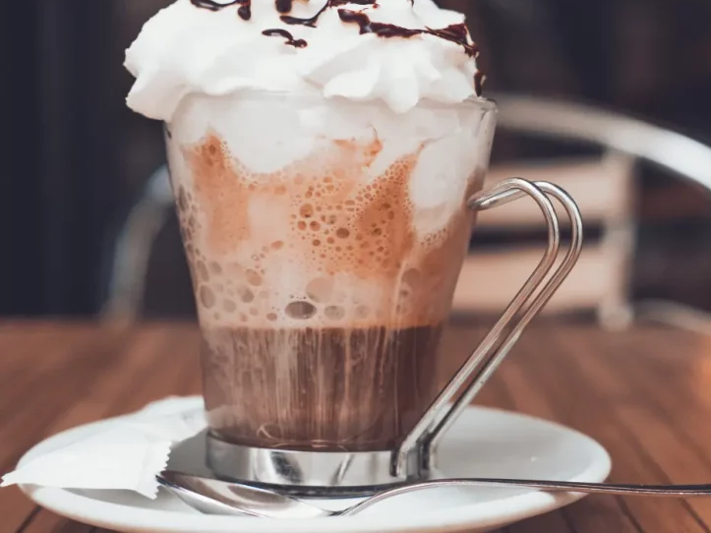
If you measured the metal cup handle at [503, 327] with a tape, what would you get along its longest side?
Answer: 8.5 cm.
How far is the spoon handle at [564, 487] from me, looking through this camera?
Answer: 38.0 cm.
